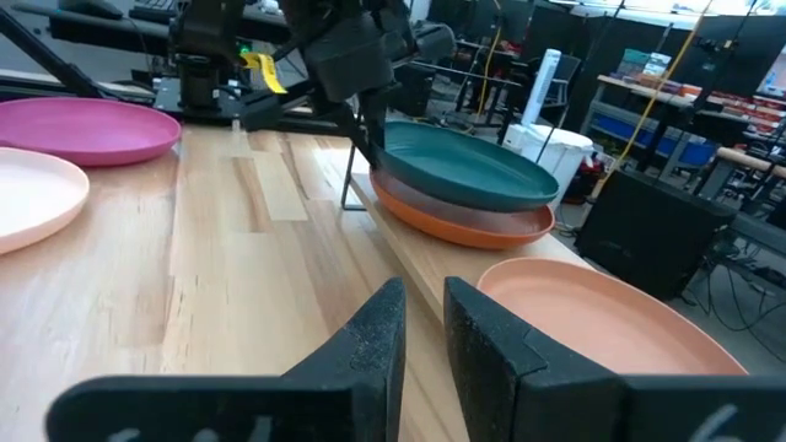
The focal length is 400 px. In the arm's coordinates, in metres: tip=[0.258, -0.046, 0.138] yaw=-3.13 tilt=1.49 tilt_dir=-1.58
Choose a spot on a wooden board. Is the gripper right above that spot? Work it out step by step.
Wooden board: at (405, 260)
Spot straight below the gripper: below the image
Error right in the image ≈ 0.025 m
Error up in the image ≈ 0.202 m
Image right, in the arm's axes = (cos(yaw), sin(yaw)) = (cos(-3.13), sin(-3.13)) = (-1.000, -0.012)
Image up, in the arm's axes = (-sin(yaw), cos(yaw)) = (0.012, -1.000)
Move = error right · image right + error up · image up = 0.025 · (-1.000, -0.012) + 0.202 · (0.012, -1.000) = (-0.023, -0.202) m
New position = tip + move = (0.258, -0.046) + (-0.023, -0.202) = (0.235, -0.248) m
Distance to move = √((-0.023)² + (-0.202)²) = 0.203 m
Lined up (within 0.02 m)? 0.203 ≥ 0.02, so no
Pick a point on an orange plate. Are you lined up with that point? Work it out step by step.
Orange plate: at (455, 215)
Spot straight below the gripper: below the image
Error right in the image ≈ 0.064 m
Error up in the image ≈ 0.235 m
Image right, in the arm's axes = (cos(yaw), sin(yaw)) = (cos(-3.13), sin(-3.13)) = (-1.000, -0.012)
Image up, in the arm's axes = (-sin(yaw), cos(yaw)) = (0.012, -1.000)
Move = error right · image right + error up · image up = 0.064 · (-1.000, -0.012) + 0.235 · (0.012, -1.000) = (-0.061, -0.236) m
New position = tip + move = (0.258, -0.046) + (-0.061, -0.236) = (0.197, -0.282) m
Distance to move = √((-0.061)² + (-0.236)²) = 0.244 m
Lined up (within 0.02 m)? 0.244 ≥ 0.02, so no
